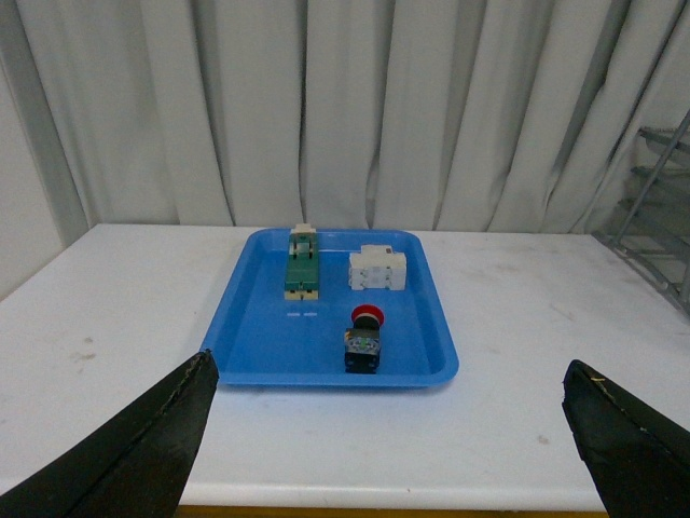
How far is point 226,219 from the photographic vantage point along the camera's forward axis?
2.416ft

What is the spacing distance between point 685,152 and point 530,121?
0.208m

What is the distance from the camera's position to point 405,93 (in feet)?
1.991

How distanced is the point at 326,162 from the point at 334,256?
147 mm

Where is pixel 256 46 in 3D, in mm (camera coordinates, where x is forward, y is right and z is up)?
(572, -118, 292)

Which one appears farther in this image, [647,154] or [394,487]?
[647,154]

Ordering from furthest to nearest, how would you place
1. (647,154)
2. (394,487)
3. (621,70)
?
(647,154) > (621,70) > (394,487)

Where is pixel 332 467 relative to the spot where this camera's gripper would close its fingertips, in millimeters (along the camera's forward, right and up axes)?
(261, -19, -150)

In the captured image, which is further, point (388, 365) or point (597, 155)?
point (597, 155)

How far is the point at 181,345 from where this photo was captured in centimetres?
49.0

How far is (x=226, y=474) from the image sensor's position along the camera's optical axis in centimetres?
35.6

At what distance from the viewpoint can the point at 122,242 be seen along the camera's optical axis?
69.6 cm

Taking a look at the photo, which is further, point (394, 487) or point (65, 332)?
point (65, 332)

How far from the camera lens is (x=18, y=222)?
1.961 ft

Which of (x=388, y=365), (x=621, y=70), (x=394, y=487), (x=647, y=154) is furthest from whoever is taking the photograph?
(x=647, y=154)

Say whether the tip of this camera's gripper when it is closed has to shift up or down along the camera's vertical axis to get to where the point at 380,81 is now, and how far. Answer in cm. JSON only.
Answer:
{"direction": "up", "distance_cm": 28.1}

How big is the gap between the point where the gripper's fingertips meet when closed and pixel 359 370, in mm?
354

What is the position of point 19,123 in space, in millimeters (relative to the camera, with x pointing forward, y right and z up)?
(597, -454, 198)

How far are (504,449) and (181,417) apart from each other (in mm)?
371

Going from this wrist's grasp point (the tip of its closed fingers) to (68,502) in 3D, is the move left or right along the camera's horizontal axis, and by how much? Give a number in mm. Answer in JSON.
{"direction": "left", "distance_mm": 47}

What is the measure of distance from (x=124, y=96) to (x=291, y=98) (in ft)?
0.799

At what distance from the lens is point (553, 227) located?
74.0 centimetres

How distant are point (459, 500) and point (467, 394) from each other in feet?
0.369

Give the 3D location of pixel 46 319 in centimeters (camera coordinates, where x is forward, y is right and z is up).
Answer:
(52.4, -36.6, -6.7)

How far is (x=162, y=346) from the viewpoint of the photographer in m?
0.488

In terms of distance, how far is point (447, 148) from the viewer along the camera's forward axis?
2.190 ft

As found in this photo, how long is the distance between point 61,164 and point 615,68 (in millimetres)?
829
